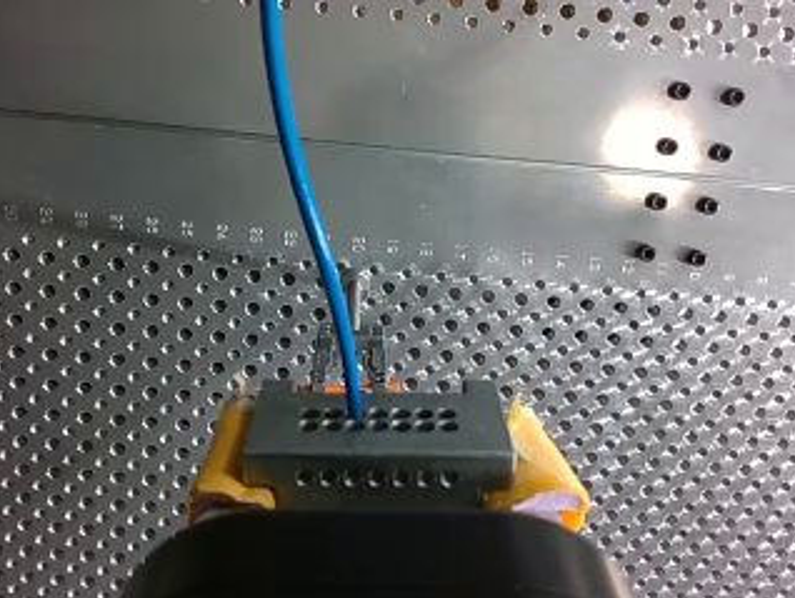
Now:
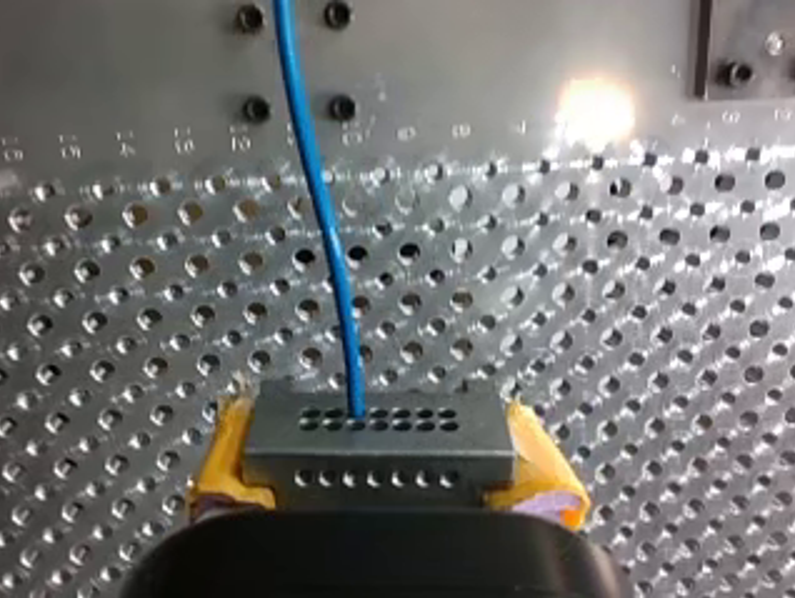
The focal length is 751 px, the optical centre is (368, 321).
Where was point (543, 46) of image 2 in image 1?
out of view
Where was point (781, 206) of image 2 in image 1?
out of view
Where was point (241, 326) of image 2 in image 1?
[595, 377]
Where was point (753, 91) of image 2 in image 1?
out of view
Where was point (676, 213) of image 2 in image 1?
out of view
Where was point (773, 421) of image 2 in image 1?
out of view
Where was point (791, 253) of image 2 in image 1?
out of view
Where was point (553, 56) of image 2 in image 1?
out of view
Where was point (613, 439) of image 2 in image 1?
out of view
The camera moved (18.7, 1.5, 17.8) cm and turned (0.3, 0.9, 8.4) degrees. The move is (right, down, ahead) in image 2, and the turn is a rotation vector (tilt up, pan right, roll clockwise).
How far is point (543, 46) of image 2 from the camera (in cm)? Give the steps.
In image 1: out of view, so can't triangulate
Estimated depth ≈ 26.8 cm
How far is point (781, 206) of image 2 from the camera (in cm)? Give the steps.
In image 1: out of view, so can't triangulate
Estimated depth ≈ 29.1 cm
